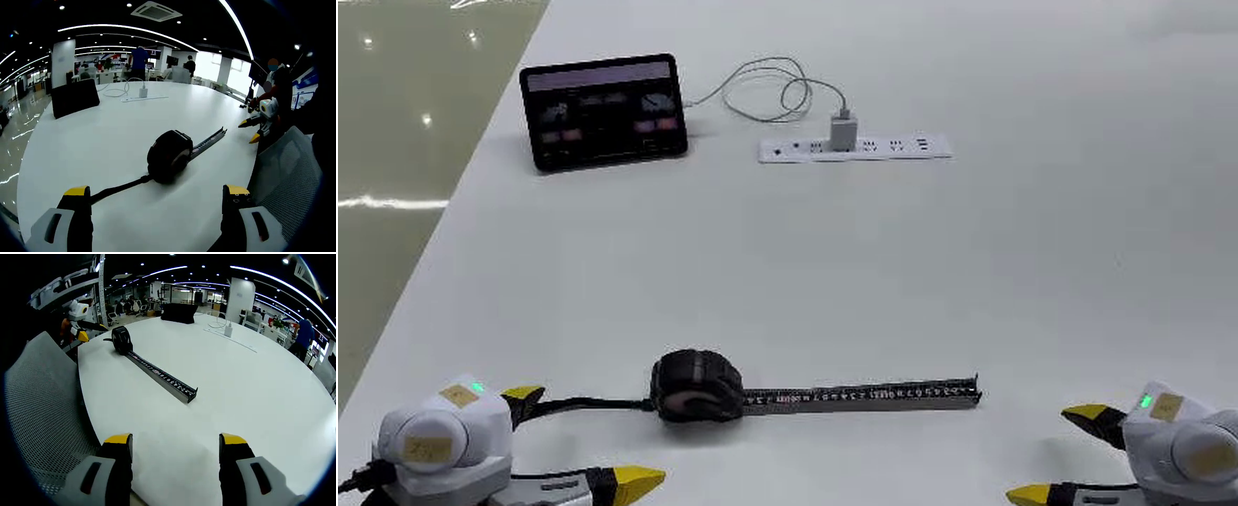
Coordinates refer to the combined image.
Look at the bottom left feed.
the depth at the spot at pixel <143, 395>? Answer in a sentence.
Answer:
I'd estimate 21.0 cm.
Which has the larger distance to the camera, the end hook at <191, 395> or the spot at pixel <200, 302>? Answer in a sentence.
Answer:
The spot at pixel <200, 302> is more distant.
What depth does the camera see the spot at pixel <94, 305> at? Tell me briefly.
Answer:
Approximately 96.6 cm.
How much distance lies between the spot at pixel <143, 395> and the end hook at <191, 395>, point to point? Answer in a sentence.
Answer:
They're about 9.2 cm apart.
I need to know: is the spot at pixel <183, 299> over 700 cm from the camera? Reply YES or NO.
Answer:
NO.
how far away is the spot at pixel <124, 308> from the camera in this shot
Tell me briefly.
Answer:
Estimated at 416.1 cm.
